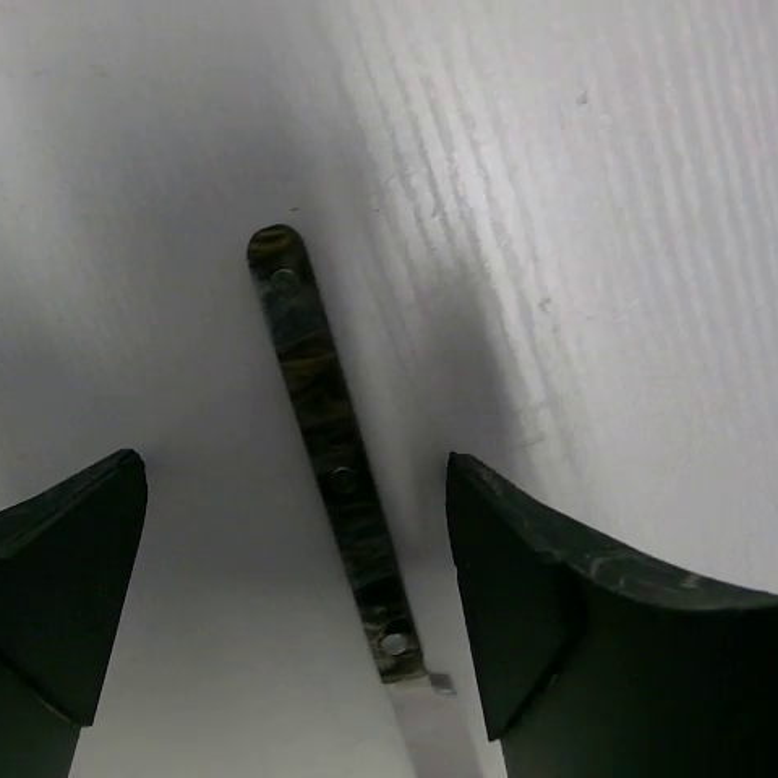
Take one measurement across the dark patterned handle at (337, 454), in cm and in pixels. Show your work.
Real size: about 1.3 cm
Edges: (310, 462), (363, 447)
Apparent size = sqrt((363 - 310)^2 + (462 - 447)^2) = 55 px
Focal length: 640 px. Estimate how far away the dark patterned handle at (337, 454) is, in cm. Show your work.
Distance = focal length * real size / apparent size = 640 * 1.3 / 55 = 15.1 cm
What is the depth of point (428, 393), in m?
0.15
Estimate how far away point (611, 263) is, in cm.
13.6
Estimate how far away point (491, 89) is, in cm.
12.8
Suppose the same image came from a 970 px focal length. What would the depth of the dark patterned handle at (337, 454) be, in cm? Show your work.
Distance = focal length * real size / apparent size = 970 * 1.3 / 55 = 22.9 cm
